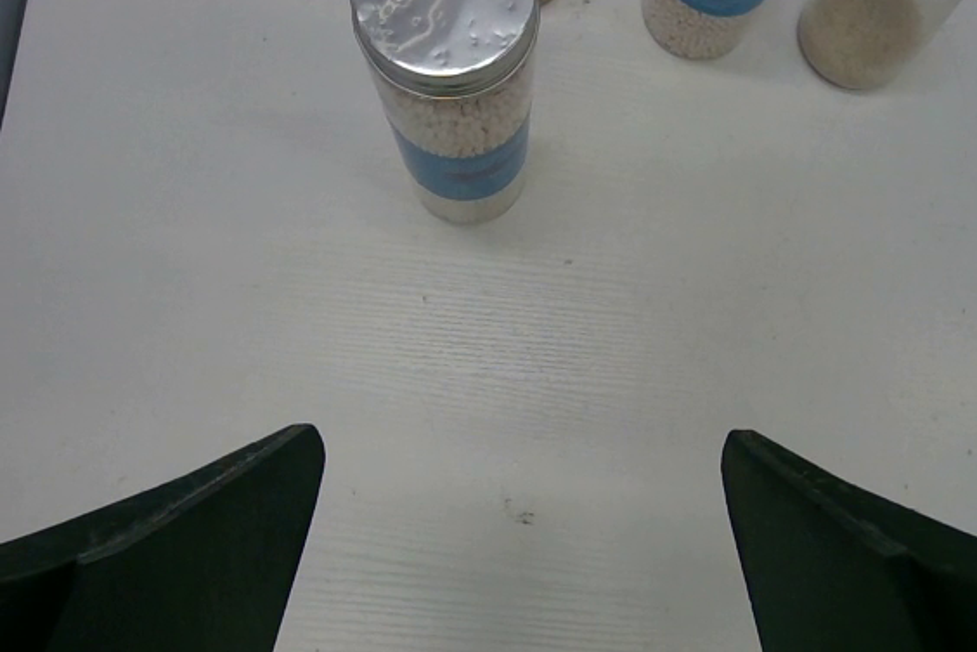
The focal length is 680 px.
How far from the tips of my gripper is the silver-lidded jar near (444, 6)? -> 13.4 cm
